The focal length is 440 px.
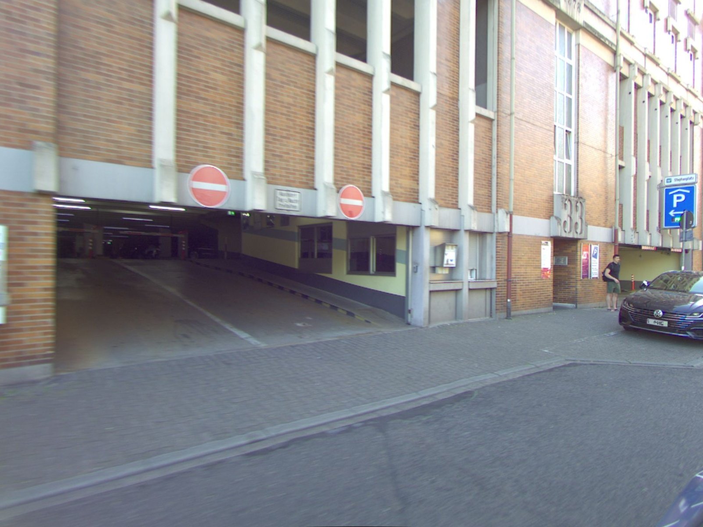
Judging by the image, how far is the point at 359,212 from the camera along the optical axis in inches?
317

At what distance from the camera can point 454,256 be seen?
9694mm

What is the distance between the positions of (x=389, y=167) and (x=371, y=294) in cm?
343

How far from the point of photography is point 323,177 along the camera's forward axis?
745 cm

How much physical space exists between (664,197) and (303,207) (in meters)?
17.7

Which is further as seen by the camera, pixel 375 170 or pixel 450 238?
pixel 450 238

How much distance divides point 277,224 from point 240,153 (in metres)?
7.98

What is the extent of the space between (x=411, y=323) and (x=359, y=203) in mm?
2879

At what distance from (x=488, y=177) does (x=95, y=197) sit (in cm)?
841

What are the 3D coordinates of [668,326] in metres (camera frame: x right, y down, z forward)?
(6.55, 1.24, 8.90)

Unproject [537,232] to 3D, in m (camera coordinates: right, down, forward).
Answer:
(5.07, -0.82, 11.75)

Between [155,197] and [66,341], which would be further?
[66,341]

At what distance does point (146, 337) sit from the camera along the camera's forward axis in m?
7.08

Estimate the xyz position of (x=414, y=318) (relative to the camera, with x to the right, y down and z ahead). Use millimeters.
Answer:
(1346, 1126, 9302)

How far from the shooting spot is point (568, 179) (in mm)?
13050

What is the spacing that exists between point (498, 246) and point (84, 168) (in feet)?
28.6

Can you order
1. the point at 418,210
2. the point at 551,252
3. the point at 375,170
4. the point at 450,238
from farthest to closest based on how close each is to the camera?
1. the point at 551,252
2. the point at 450,238
3. the point at 418,210
4. the point at 375,170

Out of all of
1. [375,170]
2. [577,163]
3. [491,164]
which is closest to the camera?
[375,170]

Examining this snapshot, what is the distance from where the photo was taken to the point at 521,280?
36.8 ft

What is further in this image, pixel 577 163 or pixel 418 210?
pixel 577 163

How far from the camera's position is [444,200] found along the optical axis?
9.67 meters

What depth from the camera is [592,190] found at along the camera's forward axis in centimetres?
1368

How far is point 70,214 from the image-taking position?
901 inches
